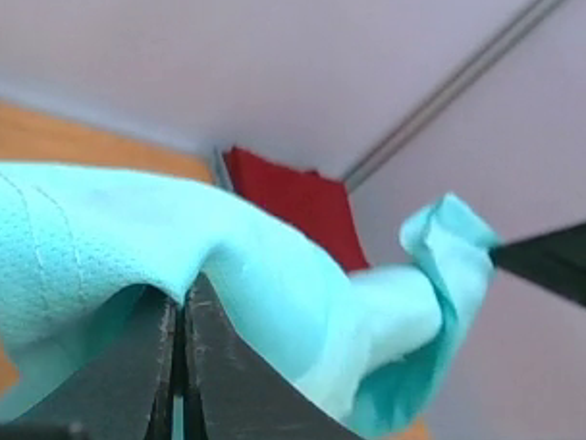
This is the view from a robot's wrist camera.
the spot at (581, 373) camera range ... 102.1 cm
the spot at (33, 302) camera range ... 12.6 cm
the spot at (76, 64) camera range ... 92.6 cm
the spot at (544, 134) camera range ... 110.9 cm
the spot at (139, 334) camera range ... 10.8 cm
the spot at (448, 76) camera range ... 120.6 cm
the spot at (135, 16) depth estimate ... 90.1 cm
